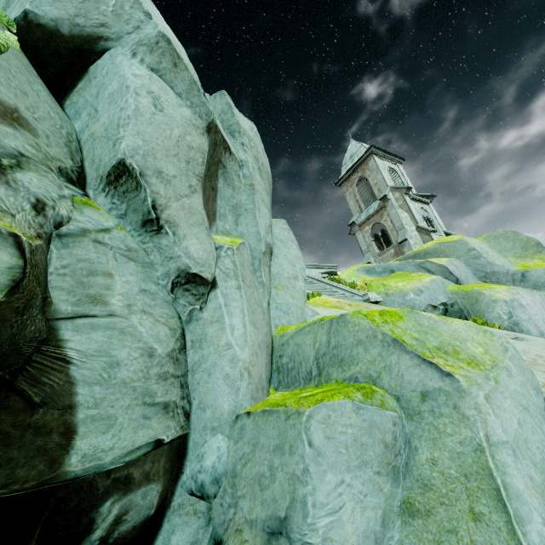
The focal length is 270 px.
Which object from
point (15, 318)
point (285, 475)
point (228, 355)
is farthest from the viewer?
point (228, 355)

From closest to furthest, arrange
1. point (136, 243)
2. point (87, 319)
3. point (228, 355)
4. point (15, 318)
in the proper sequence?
1. point (15, 318)
2. point (87, 319)
3. point (136, 243)
4. point (228, 355)

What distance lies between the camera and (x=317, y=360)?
3186 mm

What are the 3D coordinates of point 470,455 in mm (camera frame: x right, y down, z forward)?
(1445, 1333, 1989)

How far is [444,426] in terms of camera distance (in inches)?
85.4

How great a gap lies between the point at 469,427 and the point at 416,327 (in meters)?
1.07

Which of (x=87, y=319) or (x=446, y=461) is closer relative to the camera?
(x=87, y=319)

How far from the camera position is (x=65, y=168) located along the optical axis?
232 centimetres

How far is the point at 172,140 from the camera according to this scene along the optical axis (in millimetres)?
2902

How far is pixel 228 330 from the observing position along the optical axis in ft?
9.25

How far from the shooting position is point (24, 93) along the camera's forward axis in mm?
2225

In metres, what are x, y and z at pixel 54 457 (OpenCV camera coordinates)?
(-1.34, 1.14, 1.67)

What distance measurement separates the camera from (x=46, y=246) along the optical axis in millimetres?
1771

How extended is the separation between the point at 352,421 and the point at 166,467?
163 cm

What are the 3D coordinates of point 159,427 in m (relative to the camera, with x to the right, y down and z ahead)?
(-0.88, 1.20, 2.12)

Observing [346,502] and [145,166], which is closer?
[346,502]

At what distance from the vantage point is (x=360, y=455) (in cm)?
203

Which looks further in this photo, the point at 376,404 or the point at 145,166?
the point at 145,166

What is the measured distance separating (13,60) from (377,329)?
410cm

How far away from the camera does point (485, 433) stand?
203 centimetres

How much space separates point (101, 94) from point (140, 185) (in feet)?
4.05

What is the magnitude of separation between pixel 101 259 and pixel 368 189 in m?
30.1

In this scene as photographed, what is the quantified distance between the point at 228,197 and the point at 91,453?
346 cm
